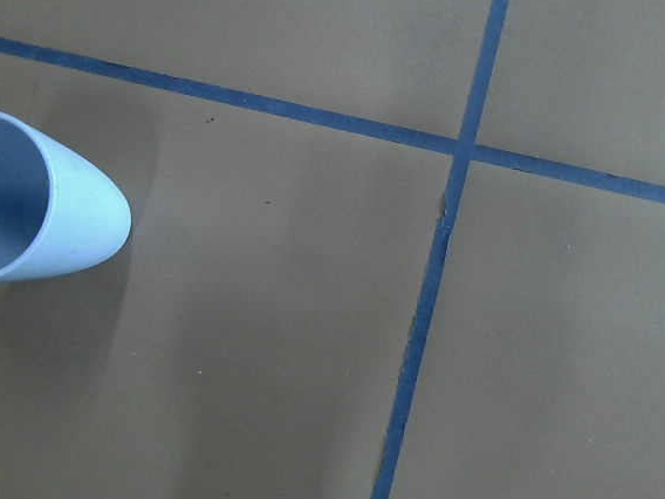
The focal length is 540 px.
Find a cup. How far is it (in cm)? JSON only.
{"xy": [32, 183], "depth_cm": 31.7}
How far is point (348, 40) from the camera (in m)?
0.342
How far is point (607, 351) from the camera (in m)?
0.314
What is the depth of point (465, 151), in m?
0.330
